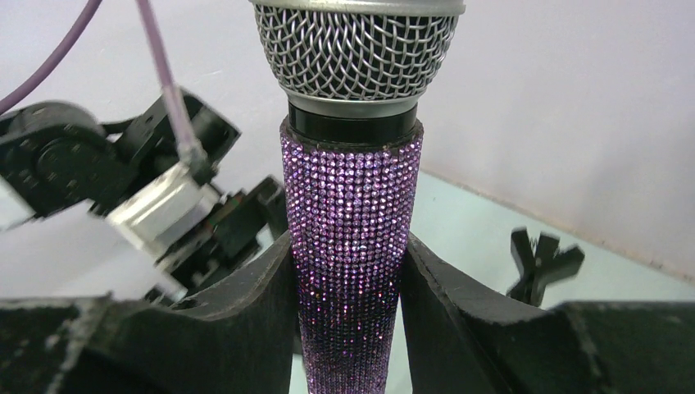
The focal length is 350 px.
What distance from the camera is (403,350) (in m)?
0.537

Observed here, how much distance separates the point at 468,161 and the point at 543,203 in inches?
6.71

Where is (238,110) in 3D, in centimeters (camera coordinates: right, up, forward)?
(-22.2, 17.5, 69.8)

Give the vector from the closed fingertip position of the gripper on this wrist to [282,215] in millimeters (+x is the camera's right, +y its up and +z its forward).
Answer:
(-53, 4, 128)

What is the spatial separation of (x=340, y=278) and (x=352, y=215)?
0.90 inches

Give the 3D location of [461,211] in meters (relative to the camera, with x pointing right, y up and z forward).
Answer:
(0.232, -0.027, 0.741)

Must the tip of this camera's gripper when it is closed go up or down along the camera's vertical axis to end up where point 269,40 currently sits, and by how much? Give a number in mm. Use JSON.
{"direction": "up", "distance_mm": 52}

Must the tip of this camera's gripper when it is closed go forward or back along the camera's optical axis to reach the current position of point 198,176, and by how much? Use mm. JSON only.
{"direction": "forward", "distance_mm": 63}

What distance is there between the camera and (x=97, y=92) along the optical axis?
1.729 feet

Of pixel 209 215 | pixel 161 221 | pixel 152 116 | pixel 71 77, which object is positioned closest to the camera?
pixel 161 221

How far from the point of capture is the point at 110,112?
549 millimetres

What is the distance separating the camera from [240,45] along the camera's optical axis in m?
0.649

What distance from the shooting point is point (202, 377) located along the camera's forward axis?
2.23 inches

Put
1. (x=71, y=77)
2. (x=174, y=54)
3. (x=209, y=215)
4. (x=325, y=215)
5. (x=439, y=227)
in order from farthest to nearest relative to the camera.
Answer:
(x=439, y=227)
(x=174, y=54)
(x=71, y=77)
(x=209, y=215)
(x=325, y=215)

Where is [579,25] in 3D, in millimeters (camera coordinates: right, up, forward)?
(321, 241, 488)

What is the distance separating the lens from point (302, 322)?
0.126 m

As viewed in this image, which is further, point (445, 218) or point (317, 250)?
point (445, 218)

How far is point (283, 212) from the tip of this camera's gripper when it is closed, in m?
0.138

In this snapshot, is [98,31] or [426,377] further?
[98,31]

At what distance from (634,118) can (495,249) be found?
0.295 m

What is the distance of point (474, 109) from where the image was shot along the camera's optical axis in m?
0.682

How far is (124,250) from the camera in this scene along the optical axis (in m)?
0.647

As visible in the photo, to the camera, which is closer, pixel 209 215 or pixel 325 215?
pixel 325 215

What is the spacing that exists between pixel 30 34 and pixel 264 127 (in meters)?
0.382

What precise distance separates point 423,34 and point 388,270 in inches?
2.65

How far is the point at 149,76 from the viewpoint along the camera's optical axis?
56.8 cm

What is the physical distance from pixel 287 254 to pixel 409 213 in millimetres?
41
